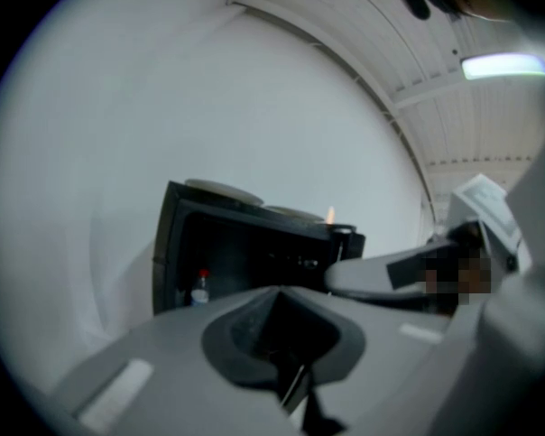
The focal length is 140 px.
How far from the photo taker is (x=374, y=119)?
110.9 centimetres

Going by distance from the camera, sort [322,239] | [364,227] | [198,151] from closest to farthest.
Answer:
[322,239] → [198,151] → [364,227]

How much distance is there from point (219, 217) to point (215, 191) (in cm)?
3.8

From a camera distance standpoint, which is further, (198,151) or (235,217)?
(198,151)

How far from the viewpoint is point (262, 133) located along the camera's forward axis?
1.962 feet

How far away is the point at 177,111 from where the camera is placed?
419mm

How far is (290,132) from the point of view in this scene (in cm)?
66.2

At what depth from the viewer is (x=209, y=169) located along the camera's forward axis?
51.1 centimetres

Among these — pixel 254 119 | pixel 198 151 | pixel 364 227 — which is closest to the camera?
pixel 198 151

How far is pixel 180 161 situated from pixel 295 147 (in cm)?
55.3

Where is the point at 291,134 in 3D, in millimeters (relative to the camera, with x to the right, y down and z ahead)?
(102, -456, 666)

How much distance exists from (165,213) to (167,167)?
424 millimetres

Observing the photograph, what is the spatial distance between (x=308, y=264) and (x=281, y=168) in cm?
48.3

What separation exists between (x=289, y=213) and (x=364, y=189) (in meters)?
1.01

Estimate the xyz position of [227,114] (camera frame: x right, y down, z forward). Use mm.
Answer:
(-207, -474, 522)

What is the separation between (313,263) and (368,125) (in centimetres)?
154.0

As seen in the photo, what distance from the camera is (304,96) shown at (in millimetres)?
706

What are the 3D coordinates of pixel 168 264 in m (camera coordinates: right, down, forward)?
(-0.150, 0.066, 0.163)

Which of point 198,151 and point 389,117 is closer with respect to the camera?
point 198,151

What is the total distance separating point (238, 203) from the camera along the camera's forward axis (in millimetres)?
209

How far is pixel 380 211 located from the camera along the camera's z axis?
1.07m

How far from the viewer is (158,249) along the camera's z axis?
0.515 feet

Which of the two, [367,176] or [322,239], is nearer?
[322,239]
